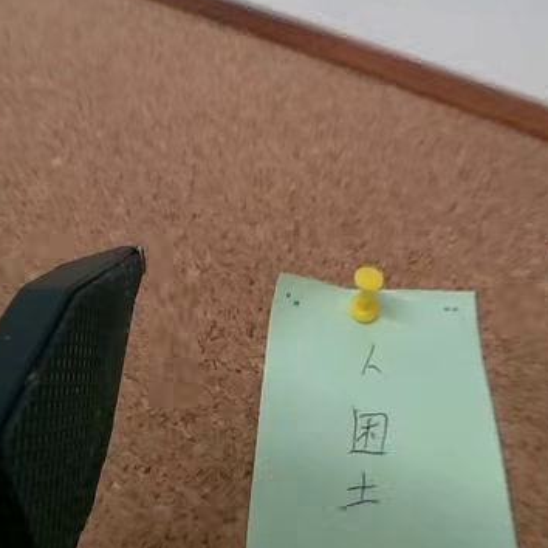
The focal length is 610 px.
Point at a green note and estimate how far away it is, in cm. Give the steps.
Location: (383, 457)
Opposite edges: (259, 427), (496, 427)
Span in the image = 496 - 259 = 237 px
True span: about 5.1 cm
Distance from the camera = focal length * true span / span in the image = 610 * 5.1 / 237 = 13.1 cm
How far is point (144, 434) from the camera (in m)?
0.126
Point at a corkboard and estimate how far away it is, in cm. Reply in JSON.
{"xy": [81, 147], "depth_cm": 18.8}
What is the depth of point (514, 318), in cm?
15.1
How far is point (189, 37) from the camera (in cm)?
23.8
